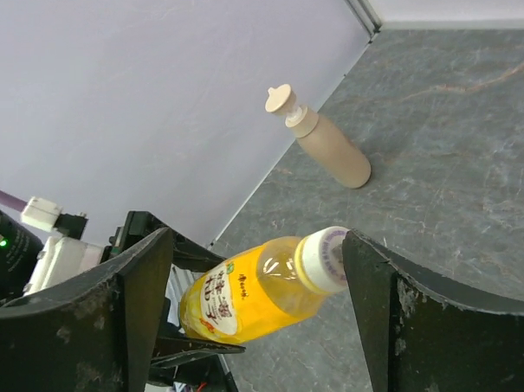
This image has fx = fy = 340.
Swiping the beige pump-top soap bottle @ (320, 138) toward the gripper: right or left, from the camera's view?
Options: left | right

left

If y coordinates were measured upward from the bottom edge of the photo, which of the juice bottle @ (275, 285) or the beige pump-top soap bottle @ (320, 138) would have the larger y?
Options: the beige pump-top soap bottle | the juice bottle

the beige pump-top soap bottle

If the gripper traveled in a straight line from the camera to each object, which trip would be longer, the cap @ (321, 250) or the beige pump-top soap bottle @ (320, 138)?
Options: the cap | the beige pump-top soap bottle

the beige pump-top soap bottle

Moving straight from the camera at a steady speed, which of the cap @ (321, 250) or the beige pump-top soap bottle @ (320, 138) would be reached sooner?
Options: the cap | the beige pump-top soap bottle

the cap

